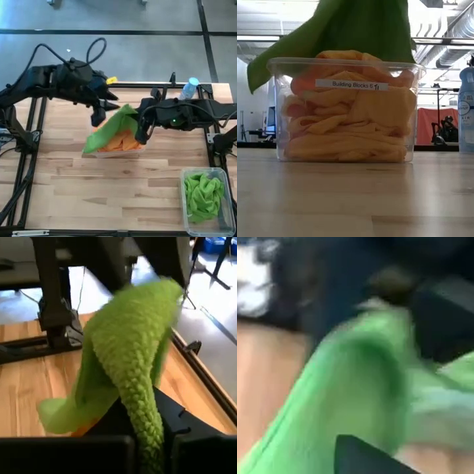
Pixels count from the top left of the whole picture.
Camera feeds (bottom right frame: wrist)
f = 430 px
extra depth of the point at column 288, row 359 over the point at column 282, row 470: 53.1 centimeters.
depth reading for the green cloth at pixel column 314, row 470: 14.5 centimeters.
nearest pick (the point at column 460, row 468, the point at column 293, row 430): The point at column 293, row 430.
further back: the point at column 371, row 448 or the point at column 332, row 422: The point at column 332, row 422.
